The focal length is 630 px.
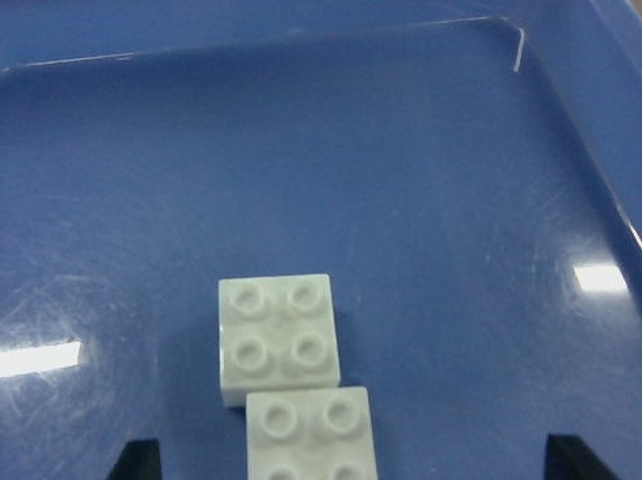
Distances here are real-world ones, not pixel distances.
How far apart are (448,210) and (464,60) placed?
0.244 ft

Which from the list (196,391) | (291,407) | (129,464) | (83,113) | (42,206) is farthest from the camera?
(83,113)

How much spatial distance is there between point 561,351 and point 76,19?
205 mm

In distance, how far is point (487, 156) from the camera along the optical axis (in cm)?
23.2

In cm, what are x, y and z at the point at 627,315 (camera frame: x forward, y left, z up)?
(20.5, -9.9, -2.4)

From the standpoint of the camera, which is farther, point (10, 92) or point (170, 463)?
point (10, 92)

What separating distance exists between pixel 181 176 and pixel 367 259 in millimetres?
71

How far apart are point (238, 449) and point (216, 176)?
0.302ft

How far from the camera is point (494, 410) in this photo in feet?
0.613

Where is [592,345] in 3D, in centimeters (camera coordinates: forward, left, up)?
(19.9, -8.5, -3.3)

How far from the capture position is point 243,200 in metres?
0.215

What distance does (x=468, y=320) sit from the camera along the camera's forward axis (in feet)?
0.655

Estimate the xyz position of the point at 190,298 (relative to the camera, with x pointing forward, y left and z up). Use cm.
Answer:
(19.6, 4.1, -1.8)

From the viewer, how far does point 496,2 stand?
0.862ft

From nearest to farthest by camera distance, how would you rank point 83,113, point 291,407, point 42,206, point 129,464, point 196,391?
point 129,464 < point 291,407 < point 196,391 < point 42,206 < point 83,113

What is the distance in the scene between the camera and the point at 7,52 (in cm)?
22.9

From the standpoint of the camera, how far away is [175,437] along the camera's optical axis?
0.176m

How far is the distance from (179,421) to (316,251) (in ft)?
0.222

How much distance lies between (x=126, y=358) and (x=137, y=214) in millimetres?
50

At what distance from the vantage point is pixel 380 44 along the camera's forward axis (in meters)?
0.257

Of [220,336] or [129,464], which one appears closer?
[129,464]

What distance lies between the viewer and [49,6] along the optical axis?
22.3cm

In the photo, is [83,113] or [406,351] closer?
[406,351]
